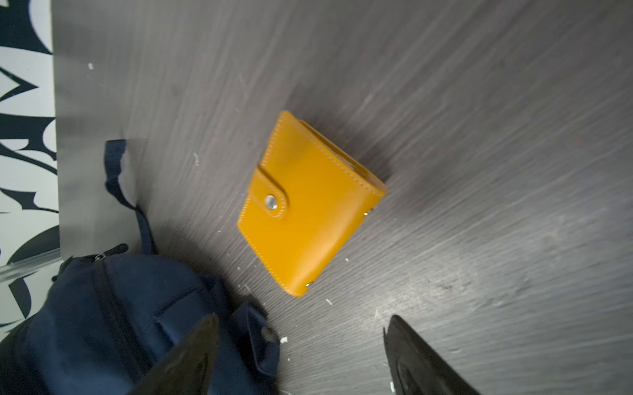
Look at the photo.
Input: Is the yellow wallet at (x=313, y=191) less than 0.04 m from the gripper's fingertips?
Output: Nope
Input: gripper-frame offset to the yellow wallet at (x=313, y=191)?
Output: 0.006 m to the right; 0.029 m up; 0.063 m forward
